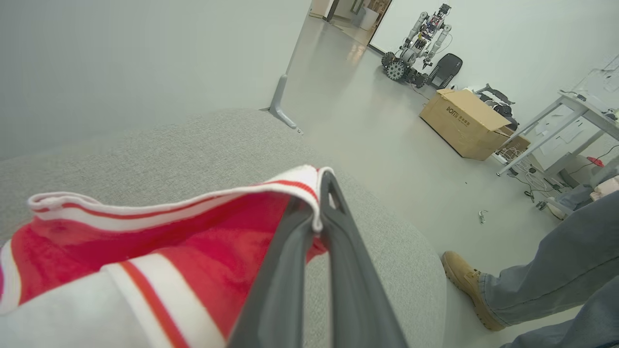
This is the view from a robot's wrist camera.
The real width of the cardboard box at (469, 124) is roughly 41.5 cm.
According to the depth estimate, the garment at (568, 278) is 55.2 cm from the camera.
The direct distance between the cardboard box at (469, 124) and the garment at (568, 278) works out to 140.5 cm.
